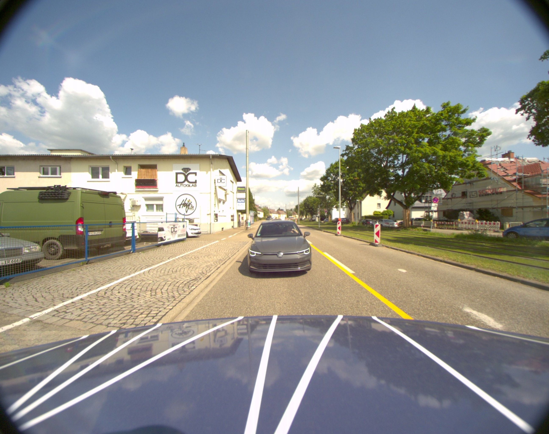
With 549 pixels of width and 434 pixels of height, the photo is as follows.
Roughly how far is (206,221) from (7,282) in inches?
519

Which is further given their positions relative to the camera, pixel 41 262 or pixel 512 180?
pixel 512 180

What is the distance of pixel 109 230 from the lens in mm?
7856

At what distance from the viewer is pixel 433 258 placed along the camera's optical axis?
743cm

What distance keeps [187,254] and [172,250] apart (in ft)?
4.81

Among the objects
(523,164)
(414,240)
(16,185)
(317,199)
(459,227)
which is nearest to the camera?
(414,240)

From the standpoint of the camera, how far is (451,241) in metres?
13.4

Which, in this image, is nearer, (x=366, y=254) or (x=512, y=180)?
(x=366, y=254)

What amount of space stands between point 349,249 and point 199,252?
24.4 ft

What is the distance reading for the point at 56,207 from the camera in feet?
21.7

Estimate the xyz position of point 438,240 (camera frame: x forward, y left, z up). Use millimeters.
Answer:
(13775, -11658, -1529)

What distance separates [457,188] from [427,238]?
24.5 metres

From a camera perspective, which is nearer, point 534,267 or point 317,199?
point 534,267

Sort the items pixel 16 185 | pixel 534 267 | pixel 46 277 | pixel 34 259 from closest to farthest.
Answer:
pixel 34 259 → pixel 46 277 → pixel 534 267 → pixel 16 185

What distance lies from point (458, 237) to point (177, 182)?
2359 centimetres

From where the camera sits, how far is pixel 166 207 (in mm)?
17949

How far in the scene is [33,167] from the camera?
17.9m

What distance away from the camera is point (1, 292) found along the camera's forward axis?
4103mm

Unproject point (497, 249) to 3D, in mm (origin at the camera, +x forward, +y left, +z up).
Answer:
(10034, -11562, -1568)

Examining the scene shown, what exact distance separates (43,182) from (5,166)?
381cm

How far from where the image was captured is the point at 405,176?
73.8 ft

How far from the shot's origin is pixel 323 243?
11.9m

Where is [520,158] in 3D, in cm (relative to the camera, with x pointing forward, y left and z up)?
(2812, -3575, 882)
